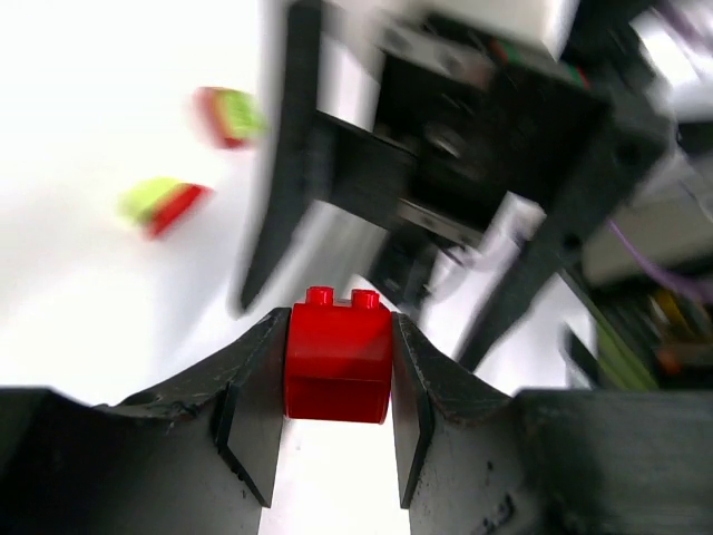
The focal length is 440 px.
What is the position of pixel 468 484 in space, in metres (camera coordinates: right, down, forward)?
(0.014, 0.026, 0.053)

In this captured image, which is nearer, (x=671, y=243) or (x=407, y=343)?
(x=407, y=343)

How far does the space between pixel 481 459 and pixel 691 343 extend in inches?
186.98

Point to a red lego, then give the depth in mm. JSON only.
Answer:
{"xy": [338, 357], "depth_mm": 129}

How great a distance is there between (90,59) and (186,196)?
167mm

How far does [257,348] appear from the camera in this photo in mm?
105

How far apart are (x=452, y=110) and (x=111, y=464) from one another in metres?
0.17

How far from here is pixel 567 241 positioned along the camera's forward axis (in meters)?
0.16

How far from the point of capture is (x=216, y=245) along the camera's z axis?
17.25 inches

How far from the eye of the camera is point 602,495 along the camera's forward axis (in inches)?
1.14

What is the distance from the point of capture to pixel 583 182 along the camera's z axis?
0.480 feet

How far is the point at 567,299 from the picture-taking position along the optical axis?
95.3 centimetres

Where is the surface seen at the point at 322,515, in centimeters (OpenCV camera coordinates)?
(-3.2, 23.1, 41.1)

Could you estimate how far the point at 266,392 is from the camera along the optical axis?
10.7 cm

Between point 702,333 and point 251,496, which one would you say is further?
point 702,333

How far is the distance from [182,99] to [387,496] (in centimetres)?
48.3

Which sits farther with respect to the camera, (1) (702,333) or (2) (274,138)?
(1) (702,333)

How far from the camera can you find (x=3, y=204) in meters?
0.33
